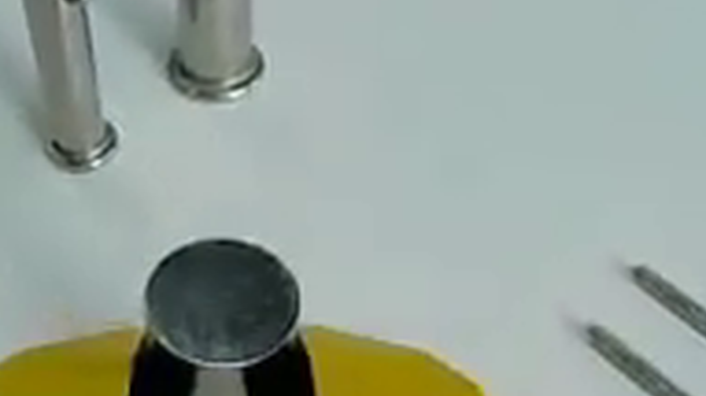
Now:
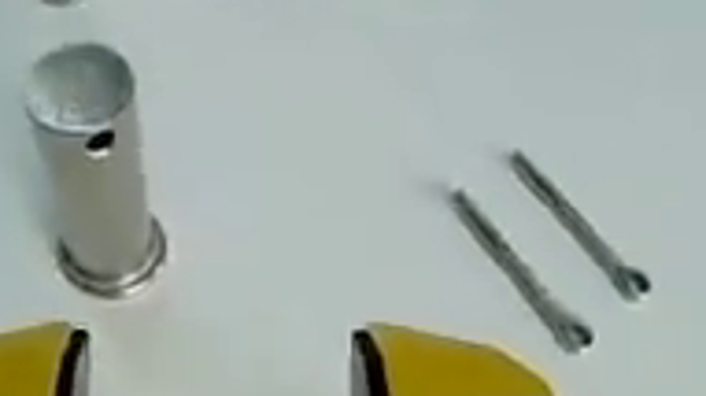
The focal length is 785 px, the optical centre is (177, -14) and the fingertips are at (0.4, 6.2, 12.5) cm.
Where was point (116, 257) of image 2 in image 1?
out of view
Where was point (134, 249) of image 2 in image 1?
out of view
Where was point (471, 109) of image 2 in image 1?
[575, 223]
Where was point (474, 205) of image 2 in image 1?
[611, 335]
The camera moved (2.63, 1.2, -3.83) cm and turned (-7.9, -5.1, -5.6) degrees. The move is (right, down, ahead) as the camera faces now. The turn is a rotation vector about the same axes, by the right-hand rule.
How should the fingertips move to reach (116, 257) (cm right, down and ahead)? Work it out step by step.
Match in image 1: out of view, so can't triangulate
Estimated depth ≈ 16.0 cm
Right of the camera ≈ -1.3 cm
Down from the camera ≈ 5.8 cm
From the fingertips = (right, down, depth) - fingertips = (-1.3, 5.8, 16.0) - (0.4, 6.2, 12.5) = (-1.7, -0.4, 3.5) cm
Is that point where the fingertips would close? no
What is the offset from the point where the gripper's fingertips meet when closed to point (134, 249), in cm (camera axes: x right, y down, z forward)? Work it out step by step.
Match in image 1: out of view, so can't triangulate
Estimated depth ≈ 16.2 cm
Right of the camera ≈ -0.9 cm
Down from the camera ≈ 5.7 cm
From the fingertips = (right, down, depth) - fingertips = (-0.9, 5.7, 16.2) - (0.4, 6.2, 12.5) = (-1.3, -0.5, 3.7) cm
Is that point where the fingertips would close? no
